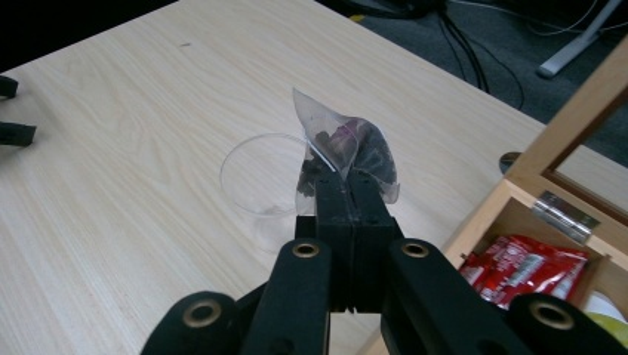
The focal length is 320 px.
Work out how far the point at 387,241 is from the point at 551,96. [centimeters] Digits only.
161.1
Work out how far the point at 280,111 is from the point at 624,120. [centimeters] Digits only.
156.7
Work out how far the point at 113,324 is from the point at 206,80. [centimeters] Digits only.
29.3
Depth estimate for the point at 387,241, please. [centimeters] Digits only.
8.0
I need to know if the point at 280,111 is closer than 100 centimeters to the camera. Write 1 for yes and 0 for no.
1
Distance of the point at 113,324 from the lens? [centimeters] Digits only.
25.1
